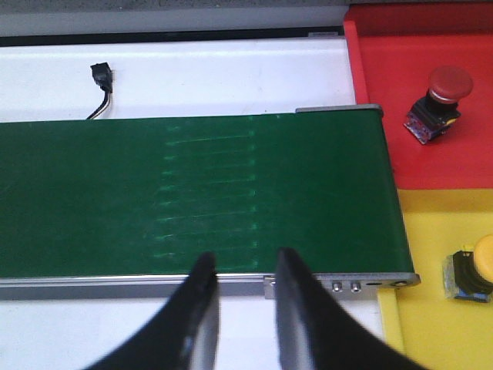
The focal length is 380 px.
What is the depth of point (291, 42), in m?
0.492
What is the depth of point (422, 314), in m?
0.324
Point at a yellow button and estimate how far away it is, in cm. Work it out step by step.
Location: (483, 250)
Opposite edges: (482, 237), (482, 277)
Apparent span = 277 - 237 = 40 px
True span ~ 2.8 cm
Distance = focal length * true span / apparent span = 380 * 2.8 / 40 = 26.6 cm
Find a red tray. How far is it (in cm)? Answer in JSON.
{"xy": [397, 42], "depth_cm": 47.7}
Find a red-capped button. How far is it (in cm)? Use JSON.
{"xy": [451, 84], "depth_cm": 34.6}
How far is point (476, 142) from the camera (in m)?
0.401
